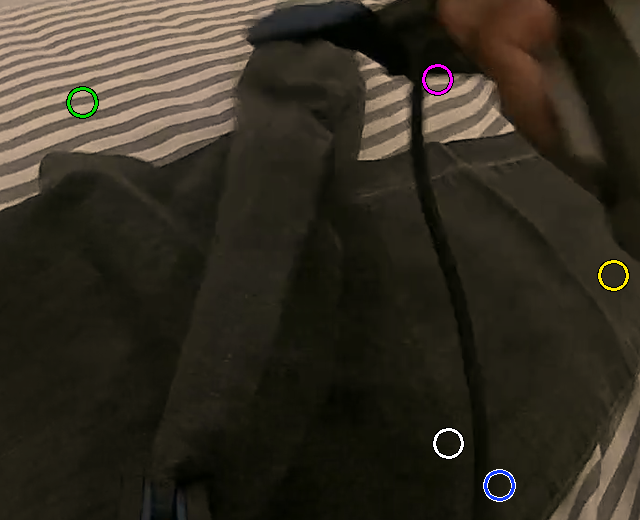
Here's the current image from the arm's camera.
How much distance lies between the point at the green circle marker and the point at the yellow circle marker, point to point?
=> Roughly 31.0 centimetres in a straight line.
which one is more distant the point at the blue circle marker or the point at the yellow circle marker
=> The point at the yellow circle marker, I'd say.
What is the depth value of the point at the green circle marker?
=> Estimated at 29.3 centimetres.
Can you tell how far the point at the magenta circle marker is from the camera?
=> I'd say 42.8 centimetres.
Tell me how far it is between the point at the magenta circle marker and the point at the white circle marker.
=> 31.2 centimetres or so.
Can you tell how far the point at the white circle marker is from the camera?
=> Its depth is about 19.3 centimetres.
